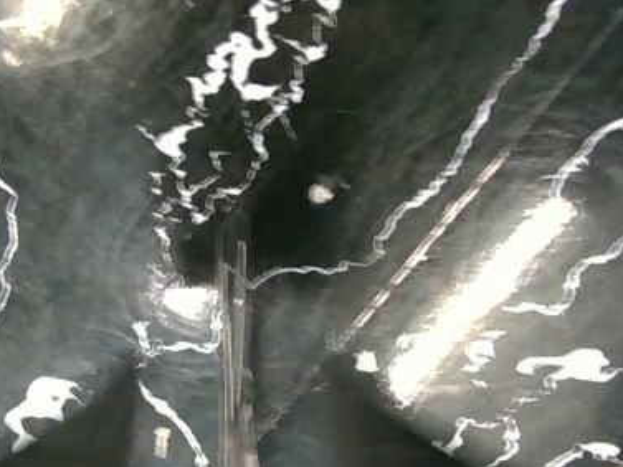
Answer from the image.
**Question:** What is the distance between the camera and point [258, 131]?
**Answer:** 15 cm

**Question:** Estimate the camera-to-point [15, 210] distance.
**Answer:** 16 cm

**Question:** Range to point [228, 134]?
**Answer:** 15 cm

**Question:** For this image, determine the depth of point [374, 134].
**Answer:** 15 cm

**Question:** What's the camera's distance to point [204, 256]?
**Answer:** 16 cm

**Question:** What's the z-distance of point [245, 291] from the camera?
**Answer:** 17 cm

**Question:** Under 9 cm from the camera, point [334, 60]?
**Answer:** Nope

